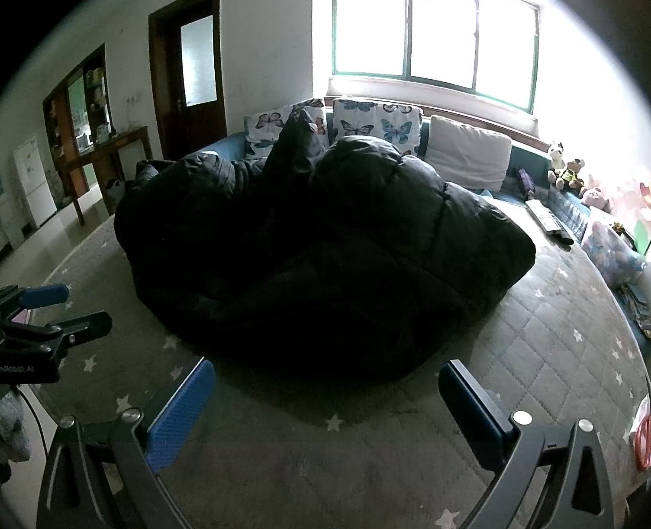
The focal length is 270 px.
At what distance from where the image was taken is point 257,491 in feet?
0.378

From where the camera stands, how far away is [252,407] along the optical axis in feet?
0.541

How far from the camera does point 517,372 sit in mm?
174

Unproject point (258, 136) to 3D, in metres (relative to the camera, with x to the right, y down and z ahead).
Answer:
(-0.428, -0.821, 1.511)

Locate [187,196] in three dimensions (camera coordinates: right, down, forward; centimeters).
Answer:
(-11.8, -5.9, 19.9)

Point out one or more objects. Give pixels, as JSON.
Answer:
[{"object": "bed", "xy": [561, 336]}]

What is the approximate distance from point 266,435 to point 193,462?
0.059m

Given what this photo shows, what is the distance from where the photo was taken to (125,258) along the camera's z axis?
1.002ft

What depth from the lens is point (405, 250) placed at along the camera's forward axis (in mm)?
143

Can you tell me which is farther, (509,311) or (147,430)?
(509,311)

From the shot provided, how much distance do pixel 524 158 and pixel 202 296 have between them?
1910 millimetres

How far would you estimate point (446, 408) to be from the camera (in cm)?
16.0

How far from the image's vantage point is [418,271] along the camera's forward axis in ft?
0.466

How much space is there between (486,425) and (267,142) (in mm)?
1719

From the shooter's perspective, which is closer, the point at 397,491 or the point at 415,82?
the point at 397,491

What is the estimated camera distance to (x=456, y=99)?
1582mm

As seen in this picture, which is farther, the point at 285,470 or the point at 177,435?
the point at 285,470

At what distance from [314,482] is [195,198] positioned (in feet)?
0.763
